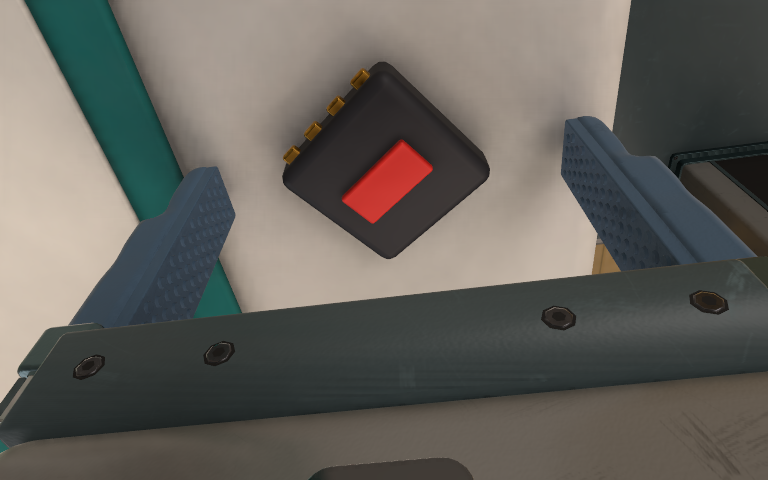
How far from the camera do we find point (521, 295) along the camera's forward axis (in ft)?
0.247

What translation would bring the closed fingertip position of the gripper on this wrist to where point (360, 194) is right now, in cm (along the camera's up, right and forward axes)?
(-0.9, -1.0, -0.7)

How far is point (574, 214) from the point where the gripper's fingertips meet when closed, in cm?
7.3

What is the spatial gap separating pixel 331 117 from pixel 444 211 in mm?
48

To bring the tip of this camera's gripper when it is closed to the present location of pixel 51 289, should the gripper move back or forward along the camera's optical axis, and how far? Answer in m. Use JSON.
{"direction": "forward", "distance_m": 0.029}

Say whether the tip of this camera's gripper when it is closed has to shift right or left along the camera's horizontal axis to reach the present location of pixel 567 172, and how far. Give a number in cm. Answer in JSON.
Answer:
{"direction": "right", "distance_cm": 5.5}

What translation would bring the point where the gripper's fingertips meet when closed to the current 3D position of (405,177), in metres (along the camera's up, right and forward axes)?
(-0.004, 0.004, -0.010)

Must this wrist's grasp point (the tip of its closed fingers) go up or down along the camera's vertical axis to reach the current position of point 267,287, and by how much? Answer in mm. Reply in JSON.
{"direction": "down", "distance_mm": 43}

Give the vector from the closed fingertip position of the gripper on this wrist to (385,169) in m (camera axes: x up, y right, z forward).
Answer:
(-0.002, -0.002, -0.012)

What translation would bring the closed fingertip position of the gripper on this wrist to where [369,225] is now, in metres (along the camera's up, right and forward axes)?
(-0.018, -0.007, 0.004)

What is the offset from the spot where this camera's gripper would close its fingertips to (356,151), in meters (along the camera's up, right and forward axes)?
(0.004, -0.011, -0.012)

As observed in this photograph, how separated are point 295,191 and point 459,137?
55 millimetres

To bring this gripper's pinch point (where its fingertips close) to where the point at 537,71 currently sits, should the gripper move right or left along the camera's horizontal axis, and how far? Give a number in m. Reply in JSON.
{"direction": "right", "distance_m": 0.045}

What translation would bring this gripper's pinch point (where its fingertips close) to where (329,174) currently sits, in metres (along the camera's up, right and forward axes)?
(-0.003, -0.019, -0.008)

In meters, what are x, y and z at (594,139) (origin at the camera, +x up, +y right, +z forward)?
(0.028, 0.059, 0.139)

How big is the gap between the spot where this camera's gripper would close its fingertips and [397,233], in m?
0.022

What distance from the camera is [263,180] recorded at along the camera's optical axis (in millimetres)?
173

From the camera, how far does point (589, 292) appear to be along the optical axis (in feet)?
0.242

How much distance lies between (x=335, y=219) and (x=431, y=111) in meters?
0.047

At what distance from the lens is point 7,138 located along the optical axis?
0.154m
